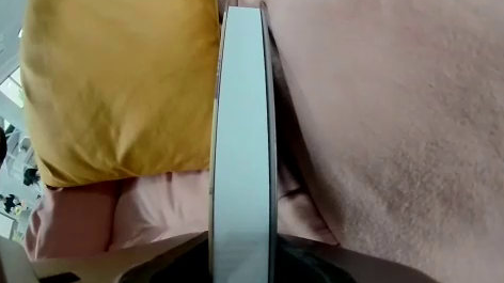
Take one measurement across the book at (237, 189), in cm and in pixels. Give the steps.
Real span ≈ 3.5 cm
Opposite edges: (209, 189), (275, 190)
Span in pixels = √((275 - 209)² + (190 - 189)²) = 66 px
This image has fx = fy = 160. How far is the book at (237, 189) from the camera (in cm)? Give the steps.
Depth = focal length · real span / span in pixels = 160 · 3.5 / 66 = 8.5 cm
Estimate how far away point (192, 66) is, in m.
0.18
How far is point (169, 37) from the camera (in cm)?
16.0
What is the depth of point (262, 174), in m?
0.09
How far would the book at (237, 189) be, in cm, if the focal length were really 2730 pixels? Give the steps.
Depth = focal length · real span / span in pixels = 2730 · 3.5 / 66 = 144.8 cm
